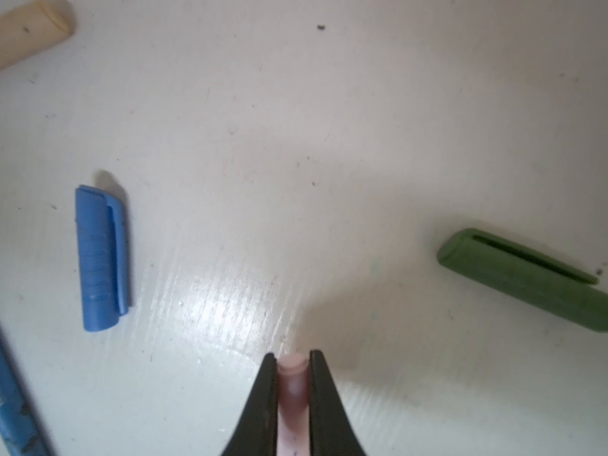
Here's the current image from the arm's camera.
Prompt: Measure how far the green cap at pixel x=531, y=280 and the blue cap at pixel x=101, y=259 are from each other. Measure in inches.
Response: As the crow flies, the green cap at pixel x=531, y=280 to the blue cap at pixel x=101, y=259 is 6.4 inches.

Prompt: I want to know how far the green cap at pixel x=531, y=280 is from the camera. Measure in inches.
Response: From where the picture was taken, the green cap at pixel x=531, y=280 is about 3.6 inches away.

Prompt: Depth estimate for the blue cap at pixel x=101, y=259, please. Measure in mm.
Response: The blue cap at pixel x=101, y=259 sits 101 millimetres from the camera.

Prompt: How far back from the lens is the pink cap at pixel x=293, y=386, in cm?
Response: The pink cap at pixel x=293, y=386 is at a depth of 8.7 centimetres.

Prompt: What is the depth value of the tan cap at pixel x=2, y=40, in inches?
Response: The range from the camera to the tan cap at pixel x=2, y=40 is 3.8 inches.

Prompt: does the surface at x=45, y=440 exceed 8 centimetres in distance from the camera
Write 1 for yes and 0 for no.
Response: 1

